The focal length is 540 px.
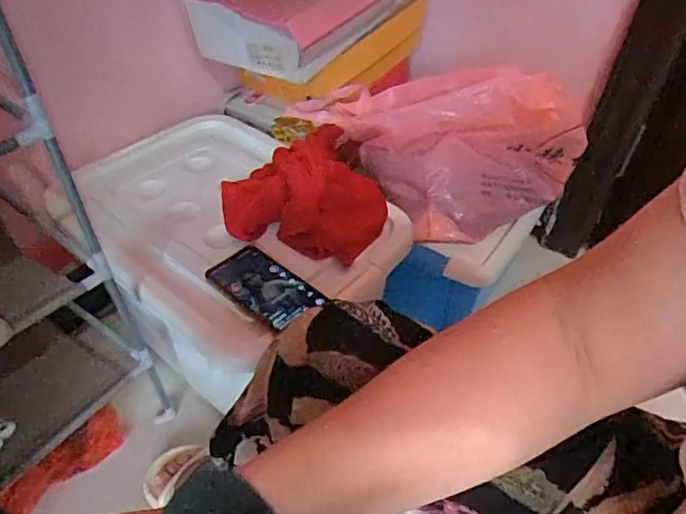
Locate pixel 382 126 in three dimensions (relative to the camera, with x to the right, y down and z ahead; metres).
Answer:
(0.062, -0.203, 0.845)

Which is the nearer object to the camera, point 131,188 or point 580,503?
point 580,503

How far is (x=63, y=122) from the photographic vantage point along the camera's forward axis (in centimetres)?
101.8

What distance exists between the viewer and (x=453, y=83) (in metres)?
0.780

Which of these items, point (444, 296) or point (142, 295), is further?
point (444, 296)

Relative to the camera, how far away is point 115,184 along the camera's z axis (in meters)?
0.776

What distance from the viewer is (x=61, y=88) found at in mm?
975

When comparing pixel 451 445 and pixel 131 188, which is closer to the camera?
pixel 451 445

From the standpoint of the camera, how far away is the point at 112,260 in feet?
2.131

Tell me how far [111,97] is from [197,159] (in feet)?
0.934

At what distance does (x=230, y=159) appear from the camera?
2.830ft

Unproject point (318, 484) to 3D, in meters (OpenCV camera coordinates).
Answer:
(-0.012, 0.113, 0.270)

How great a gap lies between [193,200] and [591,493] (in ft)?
2.071

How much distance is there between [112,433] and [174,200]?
1.135 feet

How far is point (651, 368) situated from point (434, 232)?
1.914ft

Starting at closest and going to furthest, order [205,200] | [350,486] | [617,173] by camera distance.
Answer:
1. [350,486]
2. [205,200]
3. [617,173]

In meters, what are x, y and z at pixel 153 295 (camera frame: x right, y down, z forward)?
(-0.222, 0.045, 0.637)

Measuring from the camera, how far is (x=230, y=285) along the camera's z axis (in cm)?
65.0

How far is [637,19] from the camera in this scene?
32.42 inches

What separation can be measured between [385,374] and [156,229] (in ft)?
1.681

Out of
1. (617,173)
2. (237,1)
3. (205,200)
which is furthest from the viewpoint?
(617,173)

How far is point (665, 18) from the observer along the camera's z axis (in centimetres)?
82.6

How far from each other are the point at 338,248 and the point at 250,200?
0.140 metres
